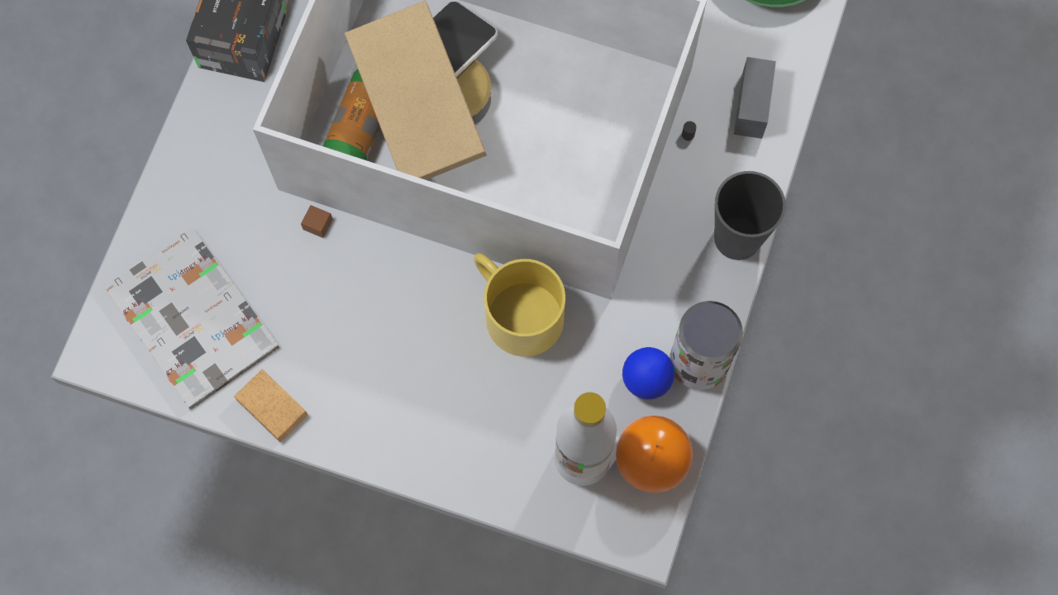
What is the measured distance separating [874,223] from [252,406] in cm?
128.8

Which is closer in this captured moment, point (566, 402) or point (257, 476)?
point (566, 402)

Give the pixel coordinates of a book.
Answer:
[191, 318]

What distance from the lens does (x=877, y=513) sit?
8.019 ft

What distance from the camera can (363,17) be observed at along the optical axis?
1.839 meters

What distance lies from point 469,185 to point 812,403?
942 mm

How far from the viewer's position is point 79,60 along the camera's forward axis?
8.813ft

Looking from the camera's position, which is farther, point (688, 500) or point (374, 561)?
point (374, 561)

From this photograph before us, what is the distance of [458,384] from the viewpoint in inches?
67.13

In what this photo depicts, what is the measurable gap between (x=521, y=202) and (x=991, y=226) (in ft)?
3.715

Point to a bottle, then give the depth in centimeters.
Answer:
(585, 440), 151.2 centimeters

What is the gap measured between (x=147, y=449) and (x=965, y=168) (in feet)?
4.683

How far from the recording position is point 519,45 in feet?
5.996

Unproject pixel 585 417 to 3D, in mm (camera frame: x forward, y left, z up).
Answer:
(1457, -53, -113)

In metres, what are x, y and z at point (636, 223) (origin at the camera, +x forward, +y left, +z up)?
(1.726, -0.119, 0.082)

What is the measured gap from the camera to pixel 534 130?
70.63 inches

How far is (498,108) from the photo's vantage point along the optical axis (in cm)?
180.3

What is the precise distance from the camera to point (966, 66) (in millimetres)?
2680

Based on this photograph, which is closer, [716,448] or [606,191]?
[606,191]
